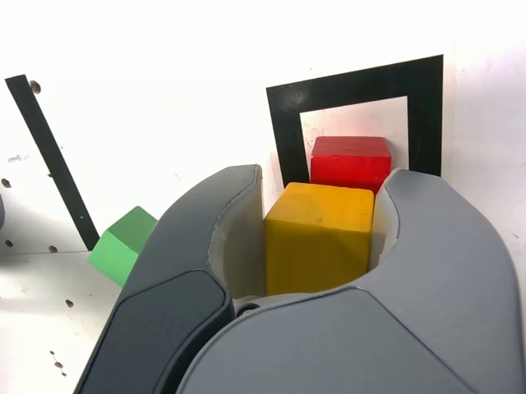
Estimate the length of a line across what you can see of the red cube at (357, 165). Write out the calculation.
Real size ≈ 4.0 cm
Endpoints: (310, 165), (391, 165)
Size in the image = 391 − 310 = 81 px
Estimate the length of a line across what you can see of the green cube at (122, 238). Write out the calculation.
Real size ≈ 5.6 cm
Endpoints: (104, 274), (139, 207)
Size in the image = √((139 − 104)² + (274 − 207)²) = 76 px
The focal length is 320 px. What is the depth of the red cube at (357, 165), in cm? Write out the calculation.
Distance = focal length × real size ÷ size in the image = 320 × 4.0 ÷ 81 = 15.8 cm
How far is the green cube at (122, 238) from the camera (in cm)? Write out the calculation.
Distance = focal length × real size ÷ size in the image = 320 × 5.6 ÷ 76 = 23.6 cm
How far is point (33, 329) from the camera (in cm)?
36.5
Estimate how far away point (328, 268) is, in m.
0.122
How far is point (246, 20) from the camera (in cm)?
18.2
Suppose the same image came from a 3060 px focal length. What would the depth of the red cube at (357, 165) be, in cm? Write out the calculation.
Distance = focal length × real size ÷ size in the image = 3060 × 4.0 ÷ 81 = 151.1 cm
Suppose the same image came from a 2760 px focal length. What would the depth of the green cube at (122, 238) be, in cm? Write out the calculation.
Distance = focal length × real size ÷ size in the image = 2760 × 5.6 ÷ 76 = 203.4 cm
